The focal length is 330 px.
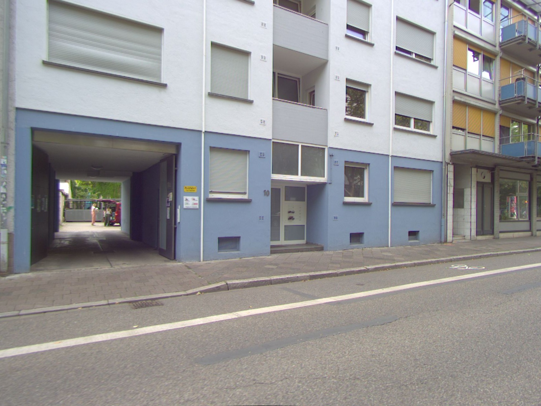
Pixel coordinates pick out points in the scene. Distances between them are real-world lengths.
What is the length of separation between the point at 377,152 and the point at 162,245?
8.21m

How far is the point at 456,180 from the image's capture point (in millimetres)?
15913

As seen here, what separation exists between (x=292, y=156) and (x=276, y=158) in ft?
5.29

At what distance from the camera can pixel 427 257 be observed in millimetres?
10250

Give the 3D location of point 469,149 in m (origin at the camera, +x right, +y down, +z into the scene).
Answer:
(8.22, -2.11, 13.90)

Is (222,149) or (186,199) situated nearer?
(186,199)

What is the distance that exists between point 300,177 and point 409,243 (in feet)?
18.0

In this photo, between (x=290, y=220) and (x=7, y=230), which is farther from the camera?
(x=290, y=220)

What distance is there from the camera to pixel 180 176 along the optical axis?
867 cm

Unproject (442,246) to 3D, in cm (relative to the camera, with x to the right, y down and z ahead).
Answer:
(627, 153, 1219)

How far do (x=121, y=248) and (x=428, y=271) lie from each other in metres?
8.86

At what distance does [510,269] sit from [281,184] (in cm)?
685

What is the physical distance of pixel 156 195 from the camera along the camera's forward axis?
11.0 meters

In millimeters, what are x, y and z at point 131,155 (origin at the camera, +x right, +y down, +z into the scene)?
(-4334, -1415, 10316)

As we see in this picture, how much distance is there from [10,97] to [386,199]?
37.9 feet

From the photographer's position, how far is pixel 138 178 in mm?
14372

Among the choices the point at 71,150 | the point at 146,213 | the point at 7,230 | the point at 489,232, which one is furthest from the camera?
the point at 489,232

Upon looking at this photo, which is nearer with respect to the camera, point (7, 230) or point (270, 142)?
point (7, 230)

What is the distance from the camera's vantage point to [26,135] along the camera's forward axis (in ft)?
23.0

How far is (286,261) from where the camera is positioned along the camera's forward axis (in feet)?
28.6

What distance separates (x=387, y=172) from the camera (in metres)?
12.7

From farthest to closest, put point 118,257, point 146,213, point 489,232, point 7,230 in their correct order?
point 489,232
point 146,213
point 118,257
point 7,230

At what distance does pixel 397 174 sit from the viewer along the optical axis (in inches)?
517
